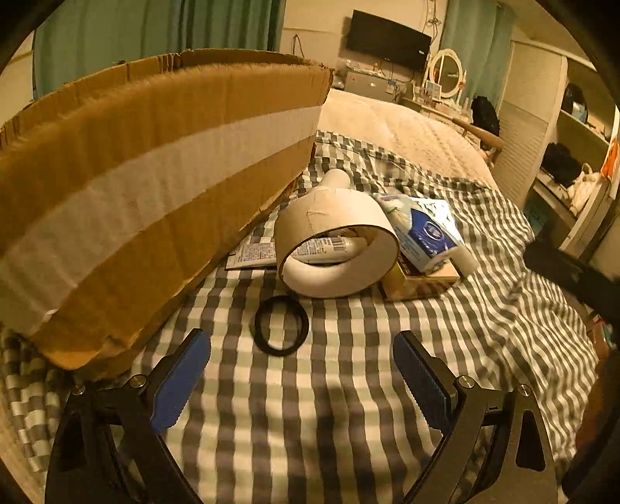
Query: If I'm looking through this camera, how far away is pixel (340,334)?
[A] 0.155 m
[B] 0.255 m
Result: A
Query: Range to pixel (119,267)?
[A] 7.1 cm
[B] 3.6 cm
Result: A
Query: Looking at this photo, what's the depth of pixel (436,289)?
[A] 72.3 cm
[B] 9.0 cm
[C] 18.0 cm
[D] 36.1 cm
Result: C
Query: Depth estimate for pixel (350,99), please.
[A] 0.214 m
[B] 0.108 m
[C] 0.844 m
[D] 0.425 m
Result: D
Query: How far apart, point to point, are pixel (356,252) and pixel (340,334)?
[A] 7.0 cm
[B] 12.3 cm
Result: A
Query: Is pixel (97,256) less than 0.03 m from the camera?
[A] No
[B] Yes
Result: A
